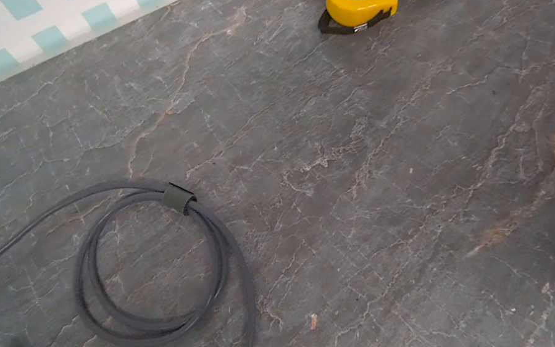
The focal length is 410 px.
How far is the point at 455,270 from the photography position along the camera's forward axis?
269mm

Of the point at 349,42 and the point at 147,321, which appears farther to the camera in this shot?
the point at 349,42

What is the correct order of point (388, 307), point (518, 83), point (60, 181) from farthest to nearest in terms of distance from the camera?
point (60, 181) → point (518, 83) → point (388, 307)

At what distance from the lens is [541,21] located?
0.339 meters

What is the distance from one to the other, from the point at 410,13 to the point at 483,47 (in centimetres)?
6.7

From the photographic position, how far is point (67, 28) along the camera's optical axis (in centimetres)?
45.2

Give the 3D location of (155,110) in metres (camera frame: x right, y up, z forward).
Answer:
(-0.110, 0.054, 0.370)

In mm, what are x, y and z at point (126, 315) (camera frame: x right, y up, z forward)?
(-107, -93, 293)

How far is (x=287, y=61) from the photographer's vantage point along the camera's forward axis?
368mm

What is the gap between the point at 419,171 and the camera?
0.990 ft

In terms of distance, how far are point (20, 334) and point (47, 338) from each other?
2.3cm

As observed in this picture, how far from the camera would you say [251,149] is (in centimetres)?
33.4

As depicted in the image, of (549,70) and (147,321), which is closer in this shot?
(147,321)

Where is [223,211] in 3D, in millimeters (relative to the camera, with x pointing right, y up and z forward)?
(-41, -26, 315)

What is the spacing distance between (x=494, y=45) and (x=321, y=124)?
153 mm

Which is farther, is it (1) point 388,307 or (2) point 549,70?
(2) point 549,70

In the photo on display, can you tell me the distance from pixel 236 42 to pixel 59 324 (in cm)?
26.4

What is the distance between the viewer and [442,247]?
0.907 ft

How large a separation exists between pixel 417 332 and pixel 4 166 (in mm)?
366

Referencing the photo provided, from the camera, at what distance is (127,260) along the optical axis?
0.311 meters

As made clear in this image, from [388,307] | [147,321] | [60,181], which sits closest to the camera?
[388,307]

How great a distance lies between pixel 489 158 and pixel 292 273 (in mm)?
159

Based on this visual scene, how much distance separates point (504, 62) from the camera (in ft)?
1.078
